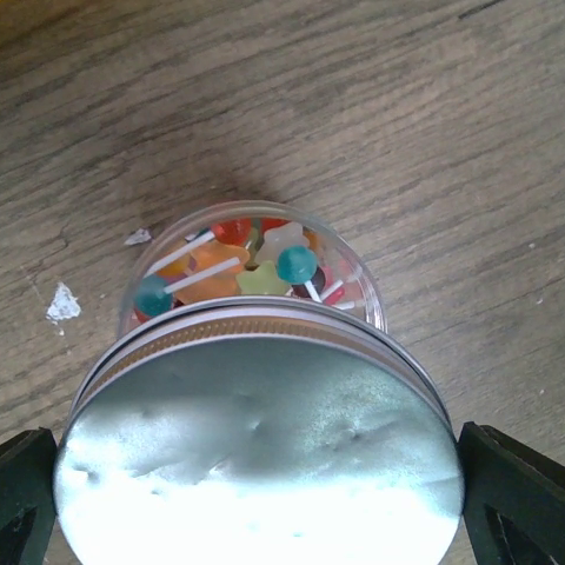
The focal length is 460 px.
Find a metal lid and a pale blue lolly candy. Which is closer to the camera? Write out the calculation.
Metal lid: at (257, 430), depth ~ 8.5 cm
Pale blue lolly candy: at (152, 300), depth ~ 15.8 cm
Depths: 8.5 < 15.8
Closer to the camera: metal lid
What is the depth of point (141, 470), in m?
0.088
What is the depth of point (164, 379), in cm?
8.3
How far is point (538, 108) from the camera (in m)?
0.190
